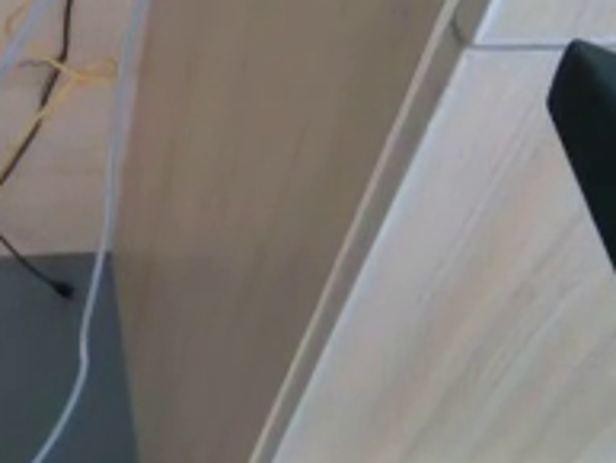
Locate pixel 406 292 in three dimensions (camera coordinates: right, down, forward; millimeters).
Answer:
(47, 31, 588)

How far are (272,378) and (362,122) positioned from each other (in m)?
0.22

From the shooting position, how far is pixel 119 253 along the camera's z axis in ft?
3.96

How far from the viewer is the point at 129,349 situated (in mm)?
1194

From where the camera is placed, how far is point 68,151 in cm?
113.1

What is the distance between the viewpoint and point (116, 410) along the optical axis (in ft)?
3.88

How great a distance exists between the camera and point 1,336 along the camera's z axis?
118.8 centimetres

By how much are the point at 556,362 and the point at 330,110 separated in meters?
0.23

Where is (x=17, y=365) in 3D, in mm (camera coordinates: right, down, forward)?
(-328, 154, 1176)

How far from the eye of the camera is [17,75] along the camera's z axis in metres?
1.03

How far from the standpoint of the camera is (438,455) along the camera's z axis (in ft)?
2.50

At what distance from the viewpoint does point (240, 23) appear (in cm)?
70.9

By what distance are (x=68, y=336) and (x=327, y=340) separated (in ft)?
2.17

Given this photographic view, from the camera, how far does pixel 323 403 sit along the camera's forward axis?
668 mm

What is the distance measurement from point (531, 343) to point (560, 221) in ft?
0.38

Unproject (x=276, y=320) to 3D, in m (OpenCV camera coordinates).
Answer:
(-0.024, 0.055, 0.672)

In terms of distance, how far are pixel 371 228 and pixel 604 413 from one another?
29.1cm
